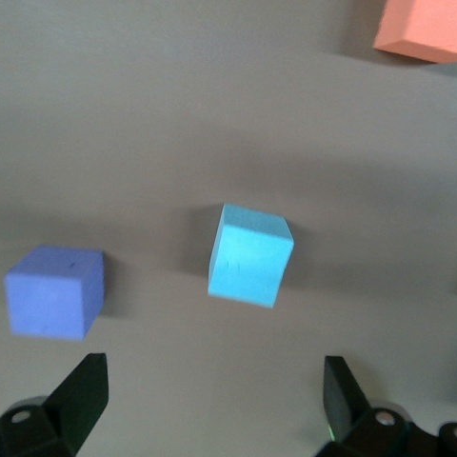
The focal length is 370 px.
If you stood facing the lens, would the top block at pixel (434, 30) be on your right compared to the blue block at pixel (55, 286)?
No.
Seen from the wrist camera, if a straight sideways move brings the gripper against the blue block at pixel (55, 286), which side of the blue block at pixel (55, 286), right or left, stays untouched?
Left.
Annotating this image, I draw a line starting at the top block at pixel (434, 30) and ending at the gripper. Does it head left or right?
Left.
